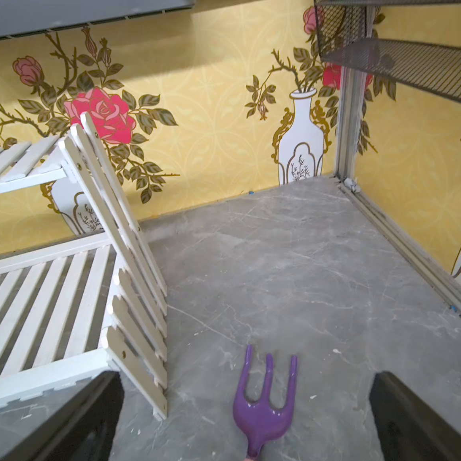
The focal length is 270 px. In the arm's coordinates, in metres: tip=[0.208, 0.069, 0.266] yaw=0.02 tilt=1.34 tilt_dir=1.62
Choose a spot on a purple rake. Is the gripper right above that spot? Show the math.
Purple rake: pixel (263, 422)
Spot straight below the gripper: below the picture
Error right in the picture ≈ -0.006 m
Error up in the picture ≈ 0.066 m
Picture right, in the arm's axes = (cos(yaw), sin(yaw)) = (cos(0.02), sin(0.02)) = (1.000, 0.020)
Picture up, in the arm's axes = (-sin(yaw), cos(yaw)) = (-0.020, 1.000)
Move = error right · picture right + error up · picture up = -0.006 · (1.000, 0.020) + 0.066 · (-0.020, 1.000) = (-0.007, 0.066) m
Goal = tip + move = (0.208, 0.069) + (-0.007, 0.066) = (0.201, 0.135) m
Distance to move = √((-0.007)² + 0.066²) = 0.066 m
Lined up (within 0.02 m)? 0.066 ≥ 0.02, so no
